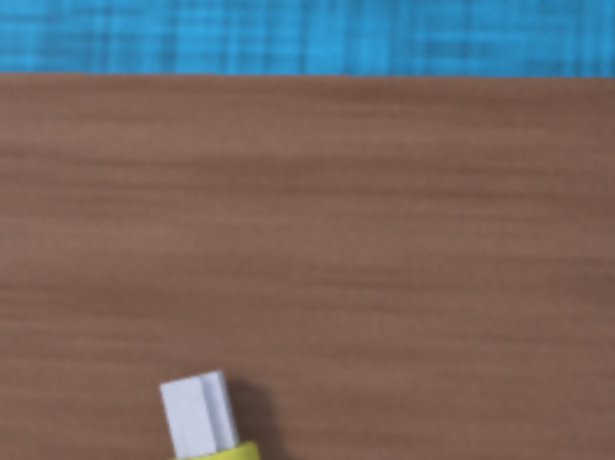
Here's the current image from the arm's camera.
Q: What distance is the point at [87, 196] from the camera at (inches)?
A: Around 10.3 in.
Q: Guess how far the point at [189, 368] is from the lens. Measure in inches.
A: Around 10.1 in.
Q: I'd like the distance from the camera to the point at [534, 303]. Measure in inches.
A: Around 9.9 in.
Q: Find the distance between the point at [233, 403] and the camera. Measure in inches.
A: Around 10.1 in.
